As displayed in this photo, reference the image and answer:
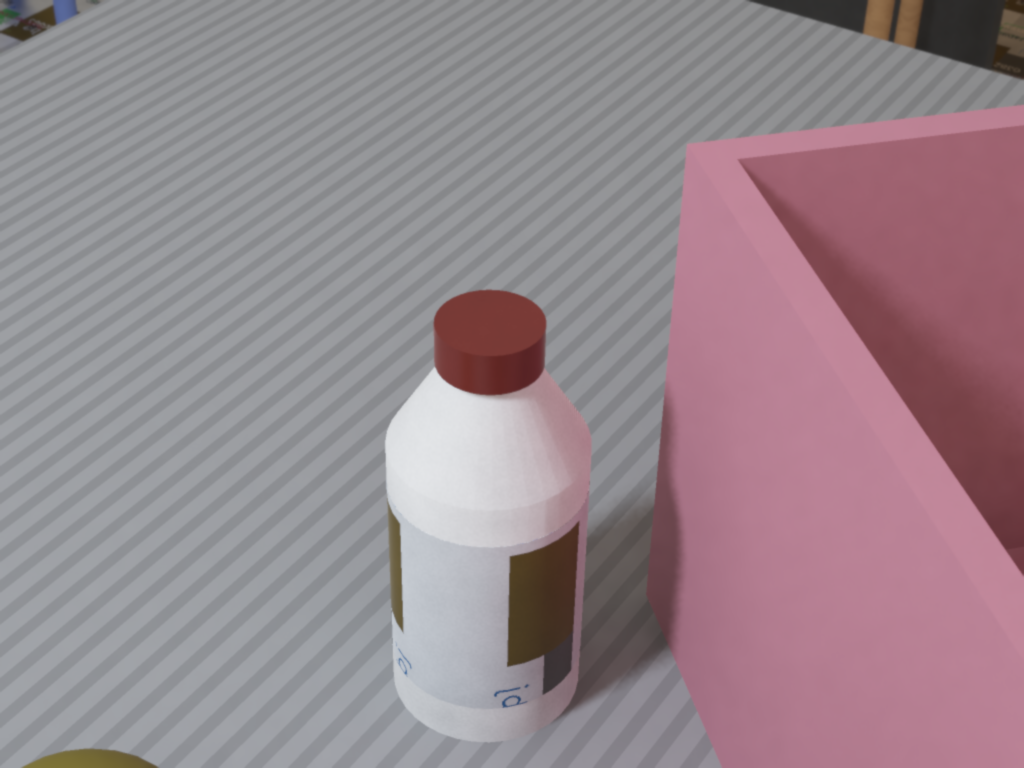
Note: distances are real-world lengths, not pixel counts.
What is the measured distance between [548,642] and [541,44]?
450mm

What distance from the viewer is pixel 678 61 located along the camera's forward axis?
866 mm

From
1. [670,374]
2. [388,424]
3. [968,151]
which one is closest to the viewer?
[968,151]

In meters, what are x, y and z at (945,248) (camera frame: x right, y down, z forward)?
(0.124, -0.039, 0.497)

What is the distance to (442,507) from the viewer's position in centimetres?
46.5

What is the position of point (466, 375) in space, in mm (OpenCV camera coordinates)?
(-12, -2, 453)

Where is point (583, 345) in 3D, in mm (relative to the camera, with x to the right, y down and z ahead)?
(28, -15, 677)

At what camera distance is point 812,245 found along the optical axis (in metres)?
0.48

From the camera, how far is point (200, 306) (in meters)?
0.69

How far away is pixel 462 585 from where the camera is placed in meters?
0.48

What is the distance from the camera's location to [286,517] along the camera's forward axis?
0.60 metres

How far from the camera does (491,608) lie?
0.48 meters

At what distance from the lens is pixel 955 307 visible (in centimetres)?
51.2

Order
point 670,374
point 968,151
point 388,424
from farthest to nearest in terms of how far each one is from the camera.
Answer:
point 388,424
point 670,374
point 968,151

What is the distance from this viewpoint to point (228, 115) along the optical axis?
815 mm

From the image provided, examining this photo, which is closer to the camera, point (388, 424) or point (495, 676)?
point (495, 676)

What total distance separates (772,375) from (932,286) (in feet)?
0.33

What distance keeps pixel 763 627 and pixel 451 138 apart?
0.40 meters

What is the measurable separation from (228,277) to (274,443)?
0.359 ft

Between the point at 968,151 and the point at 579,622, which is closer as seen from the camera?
the point at 968,151

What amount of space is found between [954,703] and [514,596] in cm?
16.0

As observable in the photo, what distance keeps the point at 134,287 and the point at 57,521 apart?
0.14m
